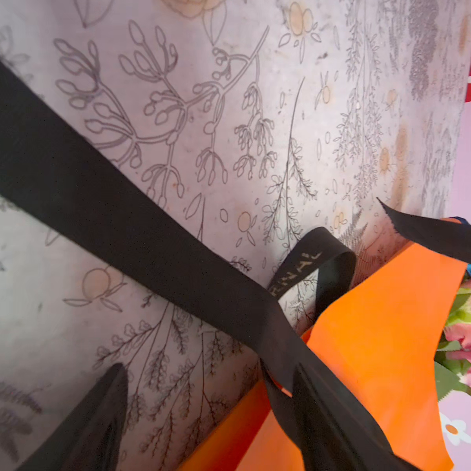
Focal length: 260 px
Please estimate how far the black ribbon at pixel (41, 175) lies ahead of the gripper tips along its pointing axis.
1.0 centimeters

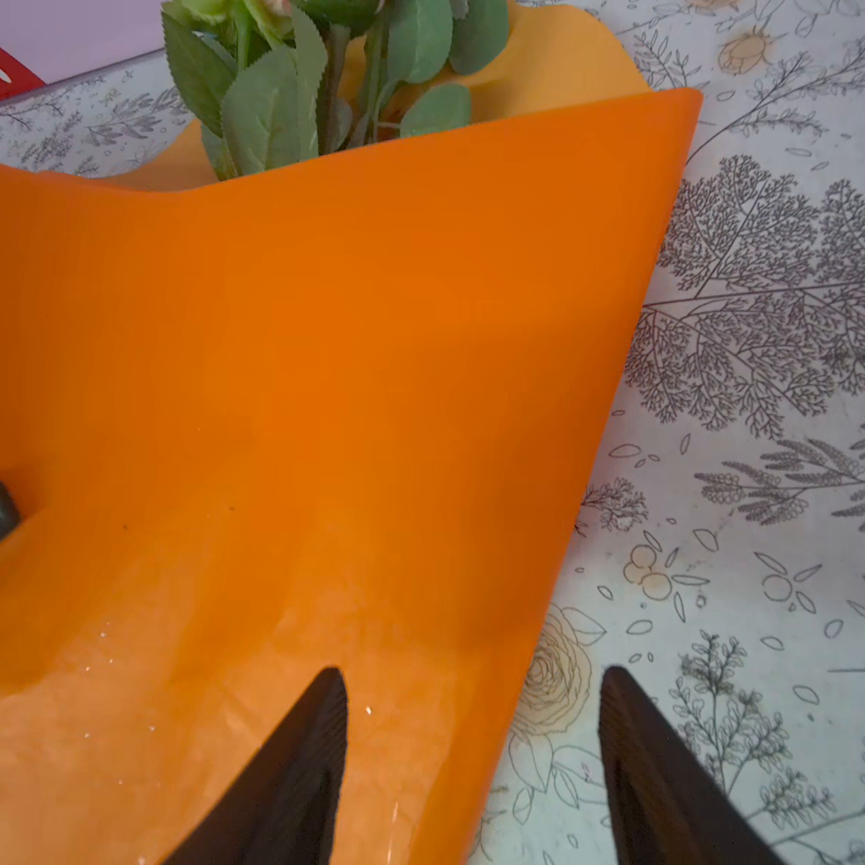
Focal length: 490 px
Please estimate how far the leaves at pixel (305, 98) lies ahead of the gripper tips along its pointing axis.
16.9 centimeters

